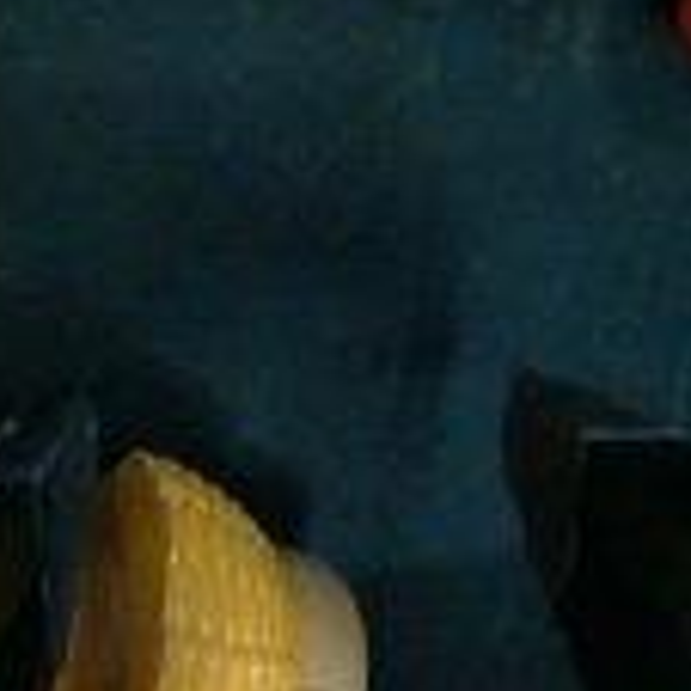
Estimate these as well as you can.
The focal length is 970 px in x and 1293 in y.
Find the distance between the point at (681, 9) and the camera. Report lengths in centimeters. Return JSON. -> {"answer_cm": 15.4}
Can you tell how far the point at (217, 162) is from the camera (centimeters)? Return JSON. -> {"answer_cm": 14.5}
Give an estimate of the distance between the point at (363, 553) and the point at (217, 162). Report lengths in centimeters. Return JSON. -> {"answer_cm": 6.0}
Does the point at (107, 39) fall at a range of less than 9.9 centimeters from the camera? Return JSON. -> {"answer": false}
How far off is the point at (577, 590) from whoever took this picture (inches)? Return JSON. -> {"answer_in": 5.1}
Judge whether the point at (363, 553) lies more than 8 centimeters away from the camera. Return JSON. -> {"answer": true}
